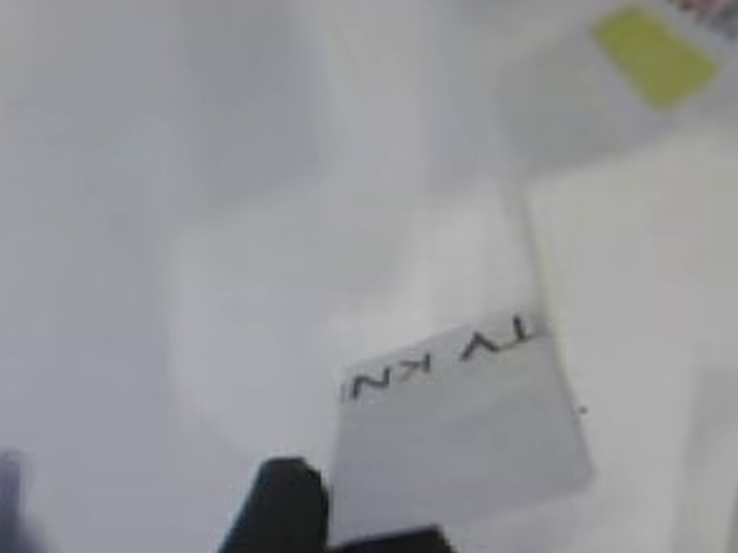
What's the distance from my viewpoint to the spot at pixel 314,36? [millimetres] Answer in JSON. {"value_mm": 145}
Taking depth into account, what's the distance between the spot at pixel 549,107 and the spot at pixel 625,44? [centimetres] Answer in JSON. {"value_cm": 1.1}
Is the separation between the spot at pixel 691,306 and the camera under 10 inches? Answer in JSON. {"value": true}
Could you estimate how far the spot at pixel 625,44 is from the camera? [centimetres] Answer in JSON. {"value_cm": 14.4}
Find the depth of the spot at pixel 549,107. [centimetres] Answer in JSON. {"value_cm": 14.7}
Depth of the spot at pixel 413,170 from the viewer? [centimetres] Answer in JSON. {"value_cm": 15.0}
